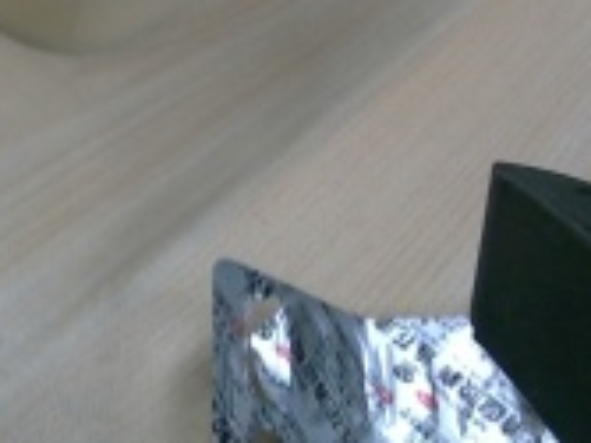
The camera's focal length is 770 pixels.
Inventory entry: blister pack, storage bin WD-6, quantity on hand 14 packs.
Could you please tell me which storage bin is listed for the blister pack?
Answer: WD-6
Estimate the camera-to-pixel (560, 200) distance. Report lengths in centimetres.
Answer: 9.5 centimeters
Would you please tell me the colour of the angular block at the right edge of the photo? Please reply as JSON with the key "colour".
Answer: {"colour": "black"}
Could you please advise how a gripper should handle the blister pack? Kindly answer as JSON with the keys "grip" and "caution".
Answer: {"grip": "pinch it gently by an edge", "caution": "avoid squeezing the pockets or tearing the foil"}
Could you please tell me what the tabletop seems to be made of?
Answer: Wood or wood-effect laminate
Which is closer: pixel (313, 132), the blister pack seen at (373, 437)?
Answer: The blister pack seen at (373, 437)
